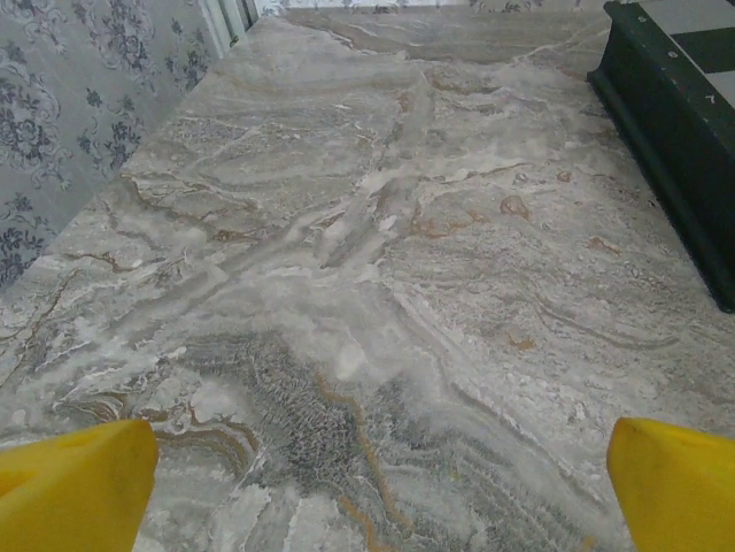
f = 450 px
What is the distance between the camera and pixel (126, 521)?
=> 8.5 centimetres
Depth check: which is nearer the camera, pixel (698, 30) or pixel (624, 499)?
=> pixel (624, 499)
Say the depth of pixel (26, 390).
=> 18.2 centimetres
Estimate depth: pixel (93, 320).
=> 20.2 centimetres
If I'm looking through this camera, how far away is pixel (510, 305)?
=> 18.1 centimetres
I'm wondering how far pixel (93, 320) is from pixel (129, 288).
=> 2.1 centimetres
